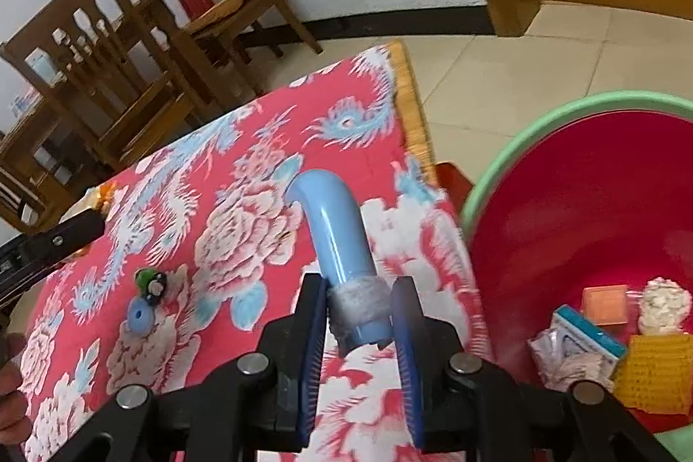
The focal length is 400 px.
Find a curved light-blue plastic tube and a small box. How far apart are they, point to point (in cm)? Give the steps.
Curved light-blue plastic tube: pixel (331, 209), depth ~ 13.0 cm
Small box: pixel (604, 304), depth ~ 34.6 cm
Gap across the image ~ 28.6 cm
Depth gap = 34.6 - 13.0 = 21.6 cm
Distance = sqrt(gap across the image**2 + depth gap**2) = sqrt(28.6**2 + 21.6**2) = 35.8 cm
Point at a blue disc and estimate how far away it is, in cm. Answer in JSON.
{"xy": [138, 316], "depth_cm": 30.1}
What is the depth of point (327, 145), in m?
0.342
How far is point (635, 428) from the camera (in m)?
0.051
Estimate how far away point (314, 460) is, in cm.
16.7
